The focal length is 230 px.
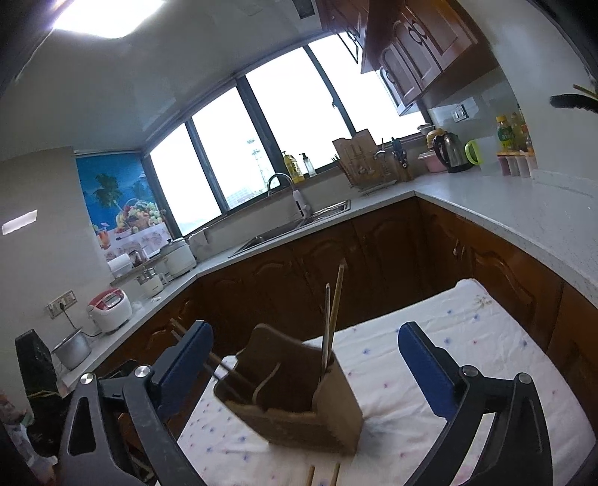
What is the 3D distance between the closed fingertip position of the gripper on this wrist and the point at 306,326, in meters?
1.367

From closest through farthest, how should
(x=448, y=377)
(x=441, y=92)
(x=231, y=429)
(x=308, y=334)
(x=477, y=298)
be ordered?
(x=448, y=377) → (x=231, y=429) → (x=477, y=298) → (x=441, y=92) → (x=308, y=334)

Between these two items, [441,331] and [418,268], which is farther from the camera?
[418,268]

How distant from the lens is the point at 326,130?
1.657 m

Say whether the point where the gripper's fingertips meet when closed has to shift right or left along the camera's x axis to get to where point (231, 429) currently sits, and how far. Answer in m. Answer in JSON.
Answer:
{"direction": "left", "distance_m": 0.129}

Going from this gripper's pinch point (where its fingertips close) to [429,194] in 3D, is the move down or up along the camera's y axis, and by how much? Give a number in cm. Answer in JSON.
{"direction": "up", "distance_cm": 28.2}

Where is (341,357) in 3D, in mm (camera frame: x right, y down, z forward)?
(70, 187, 392)

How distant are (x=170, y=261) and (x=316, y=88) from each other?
1.853 m

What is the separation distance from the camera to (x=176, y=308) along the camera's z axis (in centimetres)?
120.5

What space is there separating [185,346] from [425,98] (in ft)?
5.060

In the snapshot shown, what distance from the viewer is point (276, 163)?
70.97 inches

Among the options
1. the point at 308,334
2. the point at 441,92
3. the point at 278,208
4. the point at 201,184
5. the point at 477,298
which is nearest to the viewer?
the point at 477,298

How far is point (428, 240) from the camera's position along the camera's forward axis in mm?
1073

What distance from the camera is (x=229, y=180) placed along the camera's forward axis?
195.2 cm

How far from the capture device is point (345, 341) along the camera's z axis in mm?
432

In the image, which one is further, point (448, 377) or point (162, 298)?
point (162, 298)

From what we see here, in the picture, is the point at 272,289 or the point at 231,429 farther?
the point at 272,289

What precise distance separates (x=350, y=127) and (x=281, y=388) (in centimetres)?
184.9

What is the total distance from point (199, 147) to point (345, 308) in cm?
191.6

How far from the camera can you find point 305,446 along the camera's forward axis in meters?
0.231

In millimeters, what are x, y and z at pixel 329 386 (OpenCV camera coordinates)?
(25, 125, 196)

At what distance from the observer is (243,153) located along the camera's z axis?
1843 mm

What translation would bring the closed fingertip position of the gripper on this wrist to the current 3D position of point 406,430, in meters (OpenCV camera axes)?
(0.127, 0.181, 0.076)

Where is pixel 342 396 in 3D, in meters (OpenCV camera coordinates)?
(0.042, 0.151, 0.212)

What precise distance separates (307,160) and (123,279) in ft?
5.478

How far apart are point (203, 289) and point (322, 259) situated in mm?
857

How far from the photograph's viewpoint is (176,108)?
1658mm
